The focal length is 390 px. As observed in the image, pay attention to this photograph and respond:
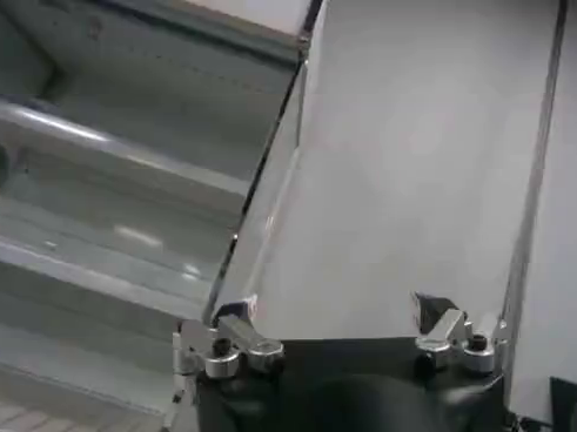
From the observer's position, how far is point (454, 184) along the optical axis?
1661mm

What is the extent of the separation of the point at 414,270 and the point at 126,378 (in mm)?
1107

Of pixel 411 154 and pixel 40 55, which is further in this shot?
pixel 411 154

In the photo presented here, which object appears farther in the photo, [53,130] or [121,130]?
[121,130]

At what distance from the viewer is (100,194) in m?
1.44

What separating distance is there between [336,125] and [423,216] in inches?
21.74

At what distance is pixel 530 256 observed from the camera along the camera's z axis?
1.59 metres

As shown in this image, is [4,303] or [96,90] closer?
[4,303]

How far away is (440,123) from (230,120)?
0.94 meters

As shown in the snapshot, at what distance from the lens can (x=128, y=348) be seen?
4.209 ft

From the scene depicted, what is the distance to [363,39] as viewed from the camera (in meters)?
1.84

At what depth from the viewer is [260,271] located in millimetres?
1512

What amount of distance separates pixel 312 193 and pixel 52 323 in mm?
1007

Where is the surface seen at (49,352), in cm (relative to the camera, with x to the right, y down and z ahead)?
(-74.2, 42.9, 128.0)

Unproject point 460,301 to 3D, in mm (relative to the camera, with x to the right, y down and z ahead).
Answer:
(712, 353, 1543)

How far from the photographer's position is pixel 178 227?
1417mm

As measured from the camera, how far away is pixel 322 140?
1.69 meters

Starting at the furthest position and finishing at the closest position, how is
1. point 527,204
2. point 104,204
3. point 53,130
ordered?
1. point 527,204
2. point 104,204
3. point 53,130

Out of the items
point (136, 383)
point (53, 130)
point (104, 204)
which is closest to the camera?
point (53, 130)

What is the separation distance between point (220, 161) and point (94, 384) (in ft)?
2.77

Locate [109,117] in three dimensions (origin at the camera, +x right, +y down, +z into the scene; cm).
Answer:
(-66.5, -36.7, 153.5)

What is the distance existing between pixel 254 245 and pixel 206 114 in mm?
577

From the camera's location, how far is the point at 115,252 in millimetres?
1388
